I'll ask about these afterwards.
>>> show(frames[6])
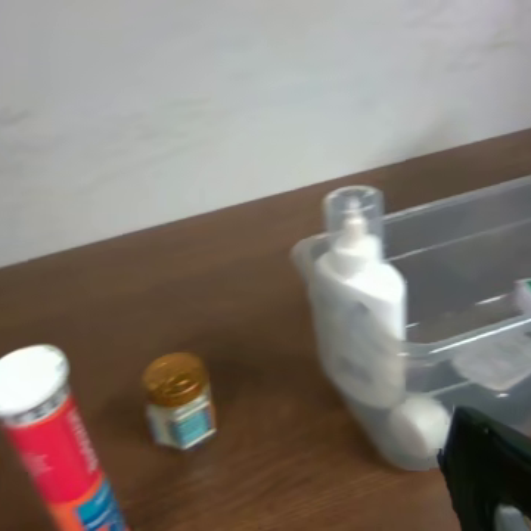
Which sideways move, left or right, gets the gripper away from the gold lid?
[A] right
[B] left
[A]
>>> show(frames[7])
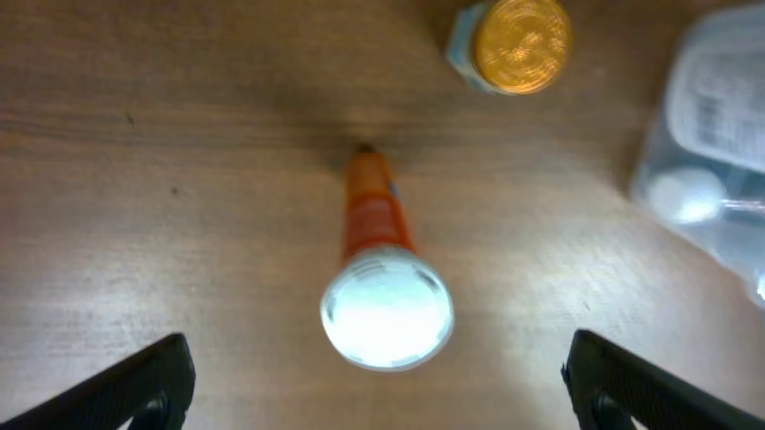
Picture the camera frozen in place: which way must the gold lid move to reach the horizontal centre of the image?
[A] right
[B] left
[B]
